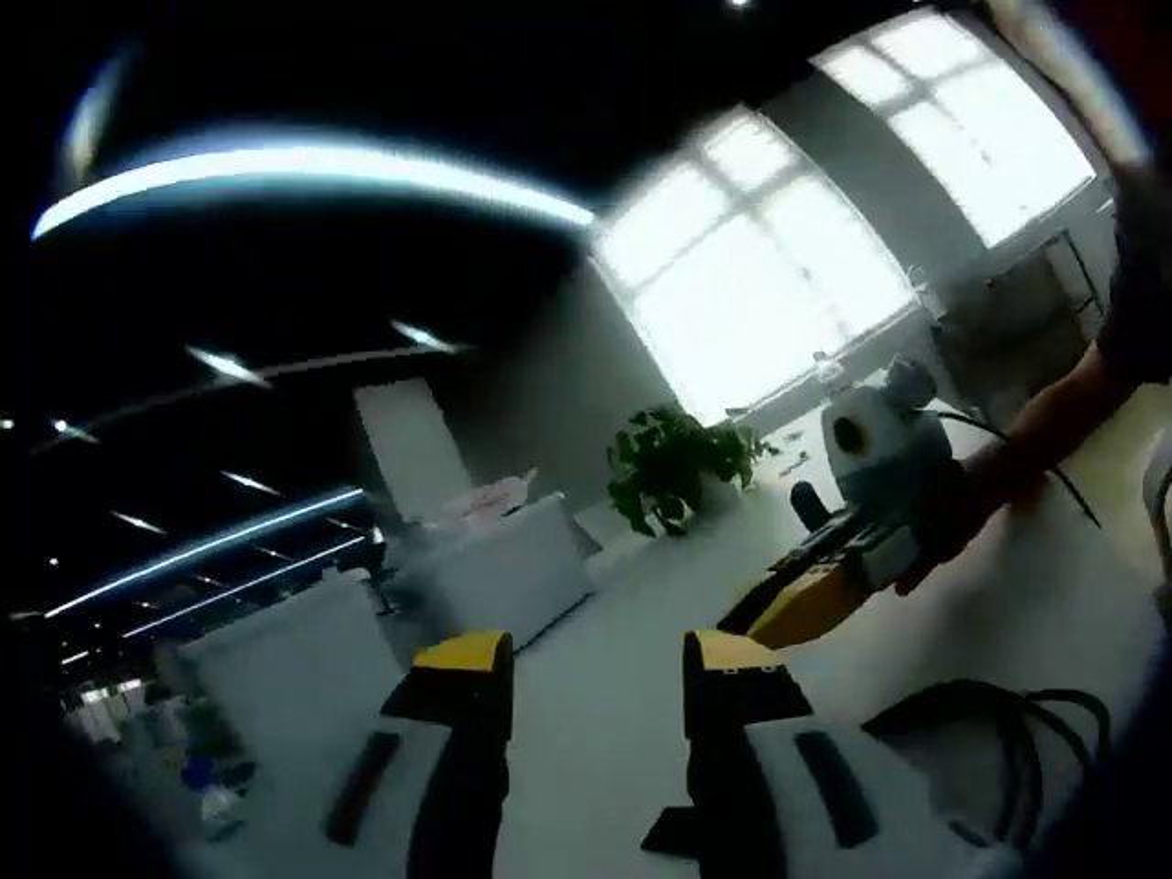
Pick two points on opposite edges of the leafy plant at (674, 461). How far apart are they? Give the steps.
Actual span ≈ 36.6 cm
Edges: (614, 507), (726, 424)
Span in the image = √((726 - 614)² + (507 - 424)²) = 139 px
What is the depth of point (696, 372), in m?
2.576
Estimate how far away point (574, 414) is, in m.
3.181
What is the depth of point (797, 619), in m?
0.141
